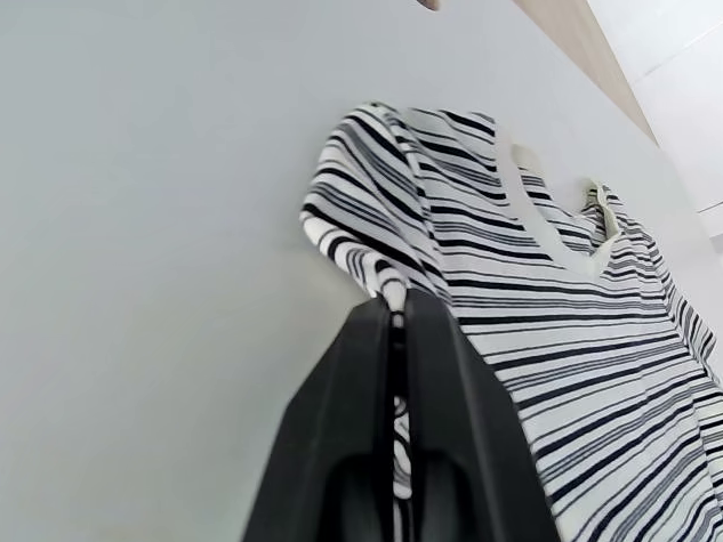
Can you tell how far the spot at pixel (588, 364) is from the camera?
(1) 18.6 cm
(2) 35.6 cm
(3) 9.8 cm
1
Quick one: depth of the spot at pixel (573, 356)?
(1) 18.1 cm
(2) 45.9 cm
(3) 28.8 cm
1
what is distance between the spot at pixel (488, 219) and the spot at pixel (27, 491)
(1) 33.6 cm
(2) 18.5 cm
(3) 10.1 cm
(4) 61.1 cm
2
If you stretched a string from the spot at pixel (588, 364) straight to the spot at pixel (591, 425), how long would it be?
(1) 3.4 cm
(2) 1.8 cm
1
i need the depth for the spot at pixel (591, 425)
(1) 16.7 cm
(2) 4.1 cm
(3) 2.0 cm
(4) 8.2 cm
1
